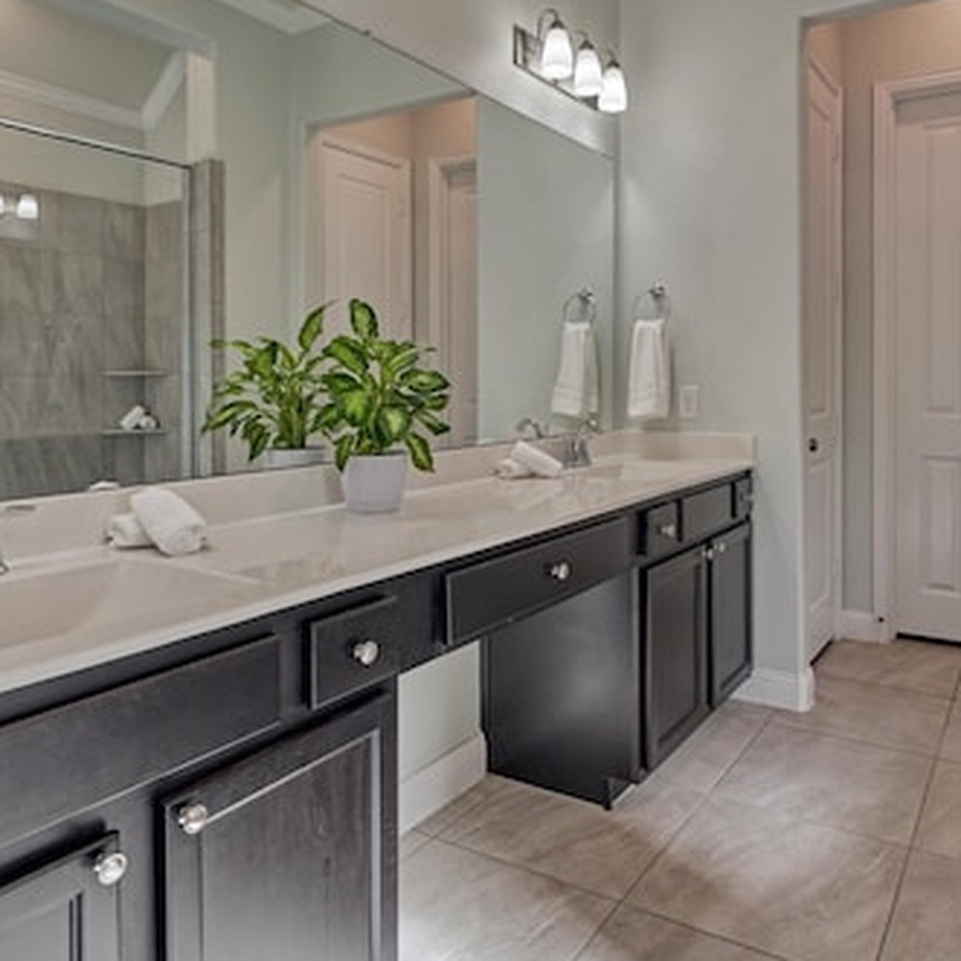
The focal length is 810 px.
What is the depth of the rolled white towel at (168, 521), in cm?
131.9
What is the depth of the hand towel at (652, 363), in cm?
281.1
